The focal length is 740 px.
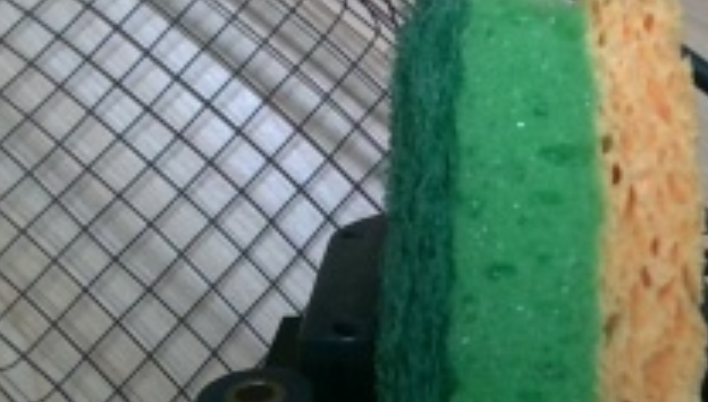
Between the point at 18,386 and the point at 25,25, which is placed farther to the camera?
the point at 25,25

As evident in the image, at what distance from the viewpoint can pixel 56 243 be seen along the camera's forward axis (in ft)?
0.739

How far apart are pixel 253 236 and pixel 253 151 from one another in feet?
0.086

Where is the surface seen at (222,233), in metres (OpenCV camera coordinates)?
(-0.037, 0.010, 0.221)

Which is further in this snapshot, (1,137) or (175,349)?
(1,137)

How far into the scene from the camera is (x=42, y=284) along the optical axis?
8.76 inches

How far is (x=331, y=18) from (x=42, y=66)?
9.0cm

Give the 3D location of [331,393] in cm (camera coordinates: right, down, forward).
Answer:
(-0.2, 2.0, 7.8)

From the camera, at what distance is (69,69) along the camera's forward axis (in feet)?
0.786

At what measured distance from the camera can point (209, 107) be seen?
0.759 ft

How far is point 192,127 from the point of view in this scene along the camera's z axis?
0.231 metres

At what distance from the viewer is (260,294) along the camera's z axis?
21.7 centimetres

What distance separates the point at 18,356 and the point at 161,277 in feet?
0.147

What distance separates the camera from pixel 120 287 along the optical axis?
8.68 inches

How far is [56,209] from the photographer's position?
228mm

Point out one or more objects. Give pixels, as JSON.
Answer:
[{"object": "green-and-yellow sponge", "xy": [546, 328]}]

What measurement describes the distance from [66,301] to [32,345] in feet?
0.049
